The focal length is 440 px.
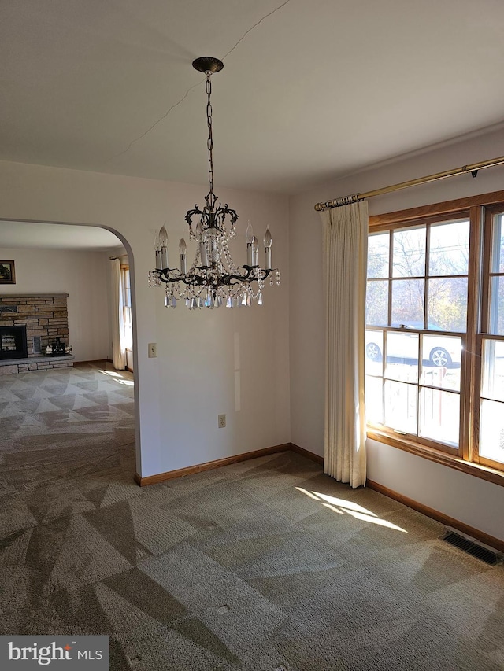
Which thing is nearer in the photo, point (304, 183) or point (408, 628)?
point (408, 628)

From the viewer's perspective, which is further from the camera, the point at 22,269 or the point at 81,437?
the point at 22,269

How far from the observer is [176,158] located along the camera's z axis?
3123 mm

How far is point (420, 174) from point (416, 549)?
2.53m

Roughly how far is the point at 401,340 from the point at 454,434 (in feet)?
2.56

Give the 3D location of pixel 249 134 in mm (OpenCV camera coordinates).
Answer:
(-17, -1211, 2668)

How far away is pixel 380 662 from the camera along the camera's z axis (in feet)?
6.47

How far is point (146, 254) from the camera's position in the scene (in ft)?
12.2

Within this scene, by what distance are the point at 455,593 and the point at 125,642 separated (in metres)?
1.73

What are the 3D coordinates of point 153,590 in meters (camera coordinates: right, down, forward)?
(-0.55, 1.41, 2.46)

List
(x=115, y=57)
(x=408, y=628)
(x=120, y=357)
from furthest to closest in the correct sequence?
(x=120, y=357)
(x=408, y=628)
(x=115, y=57)

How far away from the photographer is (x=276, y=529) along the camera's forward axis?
3104mm

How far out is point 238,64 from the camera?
1839 mm

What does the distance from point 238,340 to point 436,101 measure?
8.51 feet

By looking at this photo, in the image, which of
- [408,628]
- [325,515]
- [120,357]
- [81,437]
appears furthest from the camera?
[120,357]

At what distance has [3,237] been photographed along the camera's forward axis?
7148mm

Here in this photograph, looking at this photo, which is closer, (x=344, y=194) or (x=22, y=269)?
(x=344, y=194)

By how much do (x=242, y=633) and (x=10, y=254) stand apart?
8.84 metres

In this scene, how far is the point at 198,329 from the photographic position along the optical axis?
4031mm

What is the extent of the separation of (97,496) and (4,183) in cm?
248

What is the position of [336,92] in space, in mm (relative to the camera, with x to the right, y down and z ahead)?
(405, -1165, 2127)

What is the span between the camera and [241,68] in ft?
6.12

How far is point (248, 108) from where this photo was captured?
230 cm
